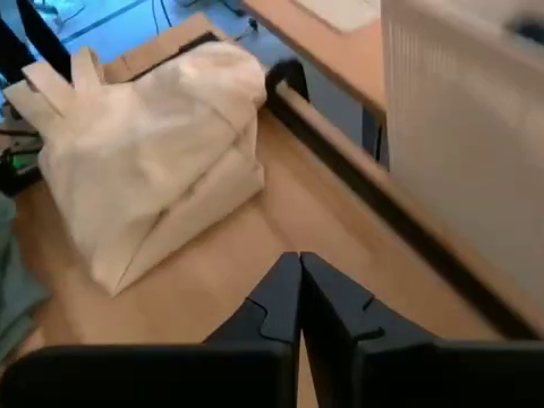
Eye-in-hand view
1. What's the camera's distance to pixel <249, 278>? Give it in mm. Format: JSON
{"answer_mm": 375}
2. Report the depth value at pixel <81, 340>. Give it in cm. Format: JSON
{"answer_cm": 37}
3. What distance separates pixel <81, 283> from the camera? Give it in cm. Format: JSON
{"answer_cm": 41}
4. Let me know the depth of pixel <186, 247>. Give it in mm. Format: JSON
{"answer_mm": 408}
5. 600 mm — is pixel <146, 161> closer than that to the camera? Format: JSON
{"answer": true}
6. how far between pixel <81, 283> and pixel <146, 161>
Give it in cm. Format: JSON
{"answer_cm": 16}
